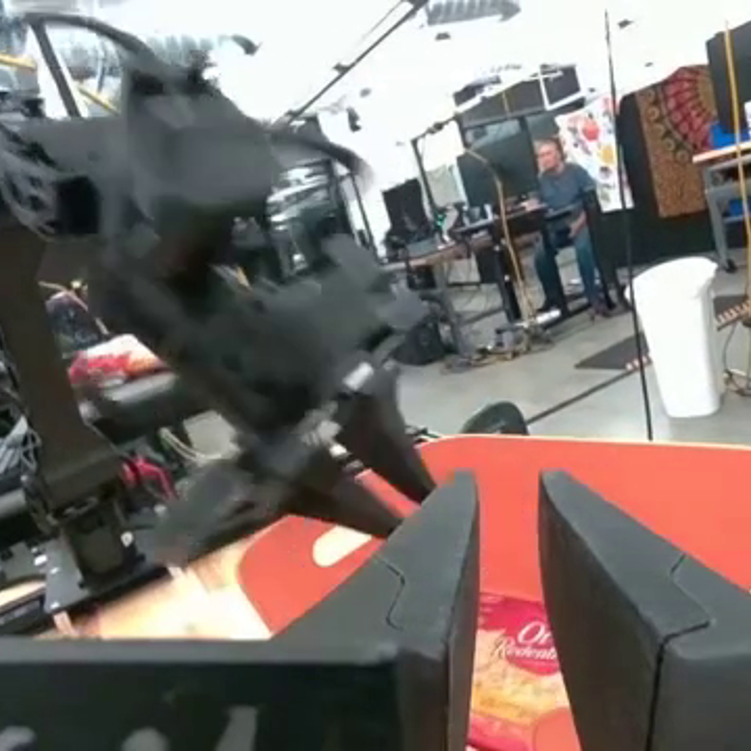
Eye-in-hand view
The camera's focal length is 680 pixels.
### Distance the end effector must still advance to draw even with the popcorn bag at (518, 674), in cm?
Roughly 18.0 cm ahead of the tips.

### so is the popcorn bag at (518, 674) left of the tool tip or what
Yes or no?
no

